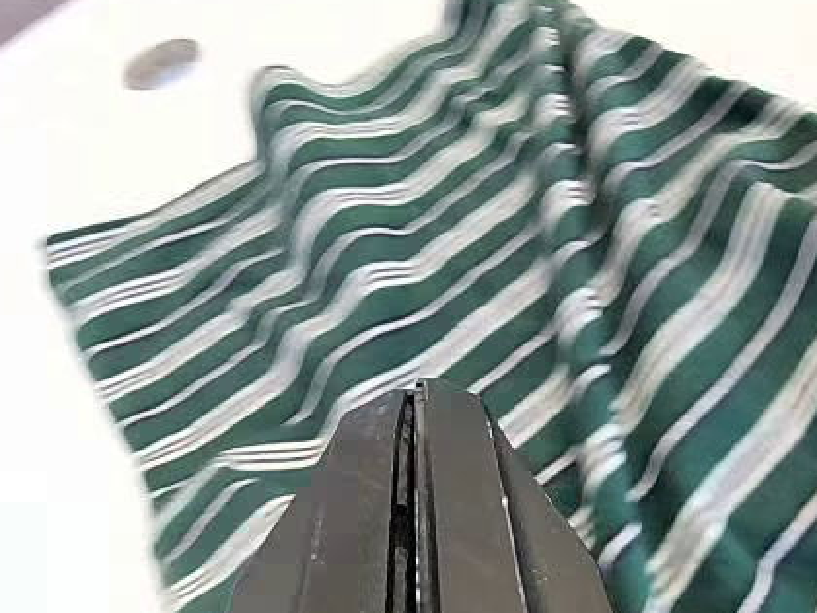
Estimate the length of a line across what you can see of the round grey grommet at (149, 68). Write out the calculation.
Physical size ≈ 5.7 cm
Edges: (121, 80), (200, 48)
Apparent size = √((200 - 121)² + (80 - 48)²) = 85 px
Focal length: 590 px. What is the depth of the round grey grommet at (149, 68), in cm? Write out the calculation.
Distance = focal length × physical size / apparent size = 590 × 5.7 / 85 = 39.6 cm
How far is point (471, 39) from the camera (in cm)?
33.0
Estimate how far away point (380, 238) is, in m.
0.262
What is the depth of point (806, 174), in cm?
22.9
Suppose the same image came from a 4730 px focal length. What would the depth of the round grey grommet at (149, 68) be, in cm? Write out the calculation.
Distance = focal length × physical size / apparent size = 4730 × 5.7 / 85 = 317.2 cm
